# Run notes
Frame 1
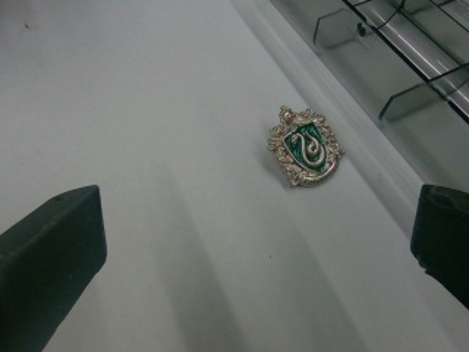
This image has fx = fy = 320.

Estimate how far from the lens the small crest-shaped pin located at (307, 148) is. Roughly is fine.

15 cm

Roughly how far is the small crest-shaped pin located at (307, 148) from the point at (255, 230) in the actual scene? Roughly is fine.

5 cm

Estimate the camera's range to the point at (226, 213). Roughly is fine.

15 cm

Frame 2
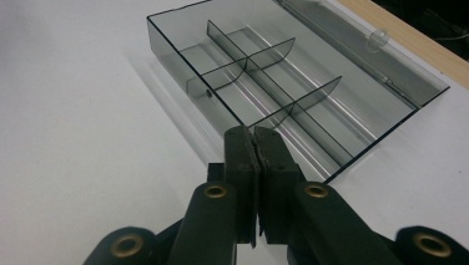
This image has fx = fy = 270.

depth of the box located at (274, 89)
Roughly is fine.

24 cm

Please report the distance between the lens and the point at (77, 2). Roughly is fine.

28 cm

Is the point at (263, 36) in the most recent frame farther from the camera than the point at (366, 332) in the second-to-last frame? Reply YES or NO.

YES

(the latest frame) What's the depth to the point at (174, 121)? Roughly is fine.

21 cm

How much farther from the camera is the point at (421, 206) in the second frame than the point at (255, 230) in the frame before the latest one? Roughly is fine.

6 cm

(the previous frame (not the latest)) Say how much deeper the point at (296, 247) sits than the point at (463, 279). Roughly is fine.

6 cm

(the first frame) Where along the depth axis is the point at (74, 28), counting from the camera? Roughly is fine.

21 cm

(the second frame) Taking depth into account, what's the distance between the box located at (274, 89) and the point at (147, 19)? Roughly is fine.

12 cm

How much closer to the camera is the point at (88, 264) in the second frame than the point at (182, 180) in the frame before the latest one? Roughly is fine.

10 cm

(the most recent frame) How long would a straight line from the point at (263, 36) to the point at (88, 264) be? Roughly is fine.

28 cm

